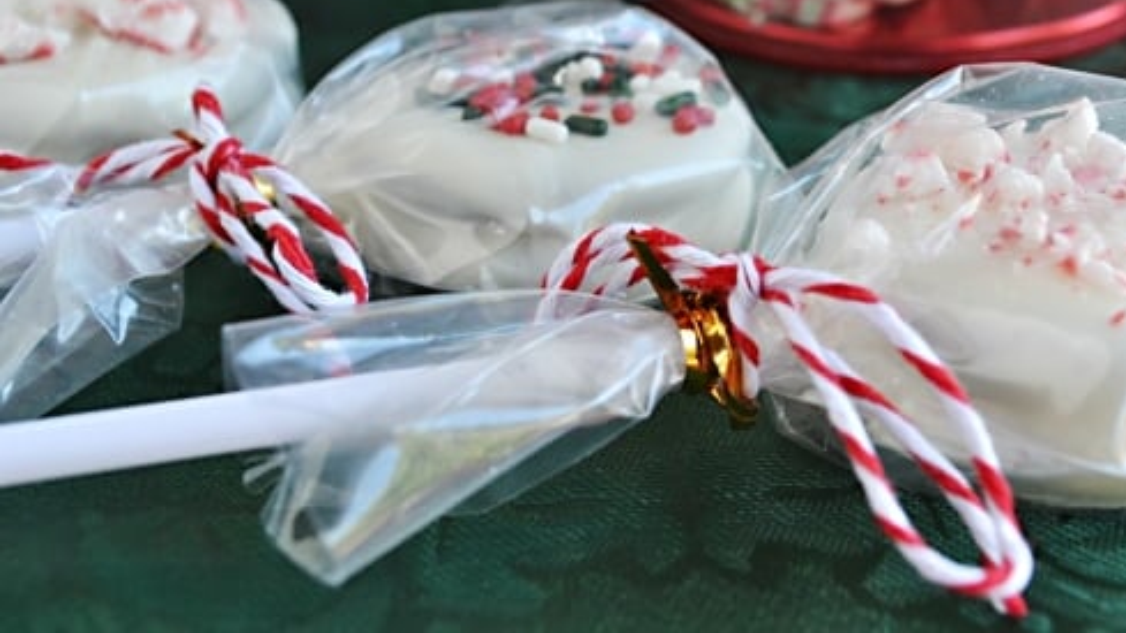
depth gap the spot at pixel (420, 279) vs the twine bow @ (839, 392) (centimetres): 3.9
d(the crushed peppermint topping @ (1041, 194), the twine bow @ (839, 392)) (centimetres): 3.3
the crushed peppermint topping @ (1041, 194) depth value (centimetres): 23.4
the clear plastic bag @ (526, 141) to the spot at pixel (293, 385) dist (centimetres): 5.0
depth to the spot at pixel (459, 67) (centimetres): 27.8
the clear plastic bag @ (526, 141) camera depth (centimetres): 26.3
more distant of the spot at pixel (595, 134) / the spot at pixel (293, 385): spot at pixel (595, 134)
